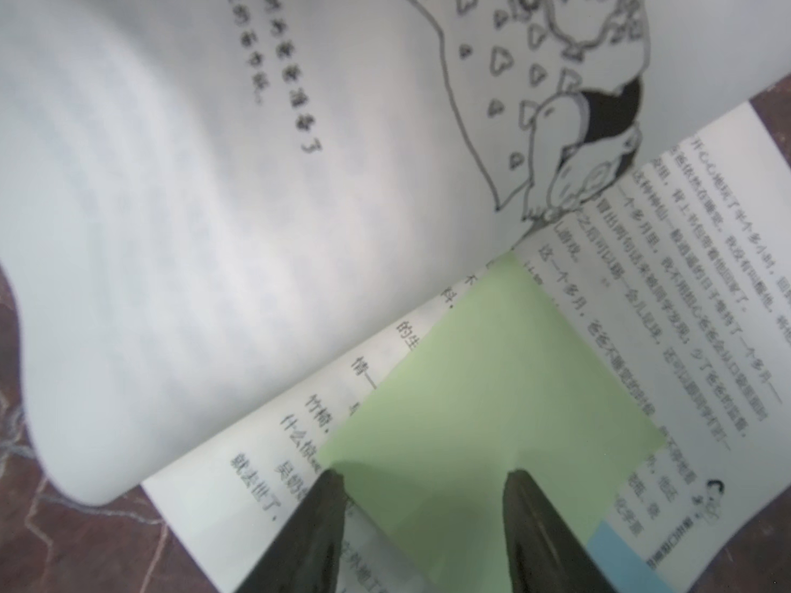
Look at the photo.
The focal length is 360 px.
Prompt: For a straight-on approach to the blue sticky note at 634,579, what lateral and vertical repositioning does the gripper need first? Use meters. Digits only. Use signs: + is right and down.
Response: 0.06, 0.04

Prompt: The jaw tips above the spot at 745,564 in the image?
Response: yes

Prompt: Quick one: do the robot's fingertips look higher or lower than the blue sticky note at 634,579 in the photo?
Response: higher

